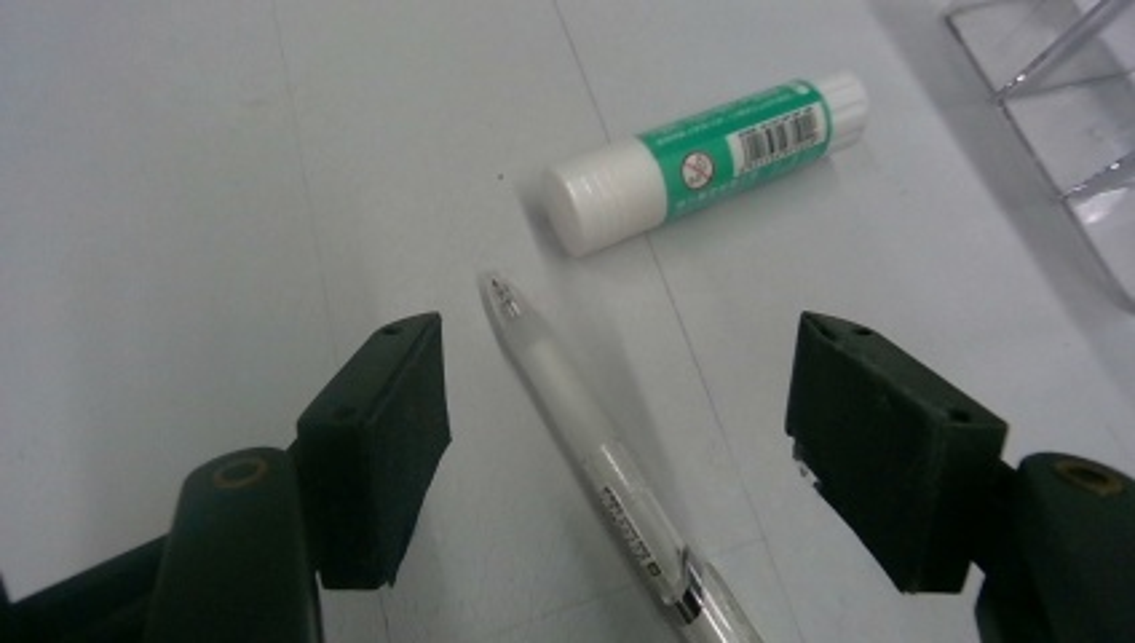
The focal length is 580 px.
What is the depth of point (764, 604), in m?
0.14
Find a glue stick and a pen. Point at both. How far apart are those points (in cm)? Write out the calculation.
Glue stick: pixel (633, 186), depth ≈ 15.0 cm
Pen: pixel (683, 580), depth ≈ 13.5 cm
Offset across the image ≈ 9.6 cm
Depth offset = 15.0 − 13.5 = 1.5 cm
Straight-line distance = √(offset across the image² + depth offset²) = √(9.6² + 1.5²) = 9.7 cm
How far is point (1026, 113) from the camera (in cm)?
20.2
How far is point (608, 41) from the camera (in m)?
0.20
